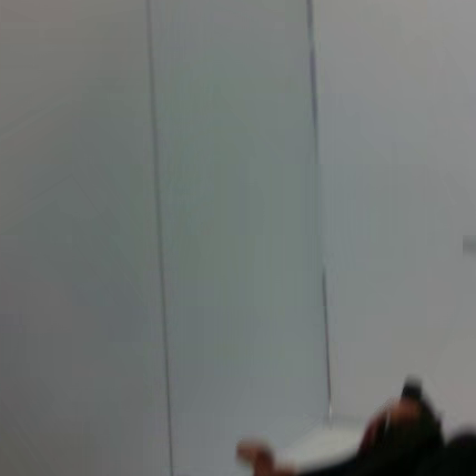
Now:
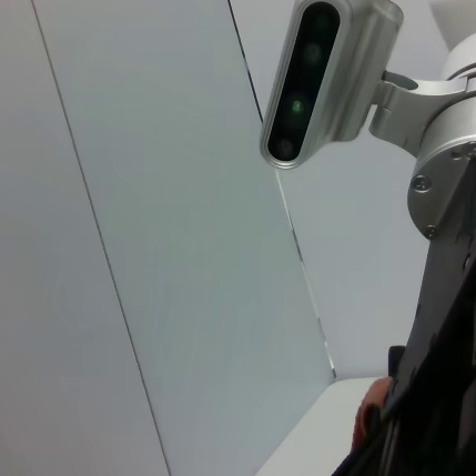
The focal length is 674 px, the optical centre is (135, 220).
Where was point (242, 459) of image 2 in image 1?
out of view
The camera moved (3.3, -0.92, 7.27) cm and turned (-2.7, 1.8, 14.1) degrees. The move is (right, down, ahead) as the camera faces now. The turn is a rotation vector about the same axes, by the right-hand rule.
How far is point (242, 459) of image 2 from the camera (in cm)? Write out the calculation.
Same point in image 1: out of view, so can't triangulate
Depth by eye ≈ 76.0 cm
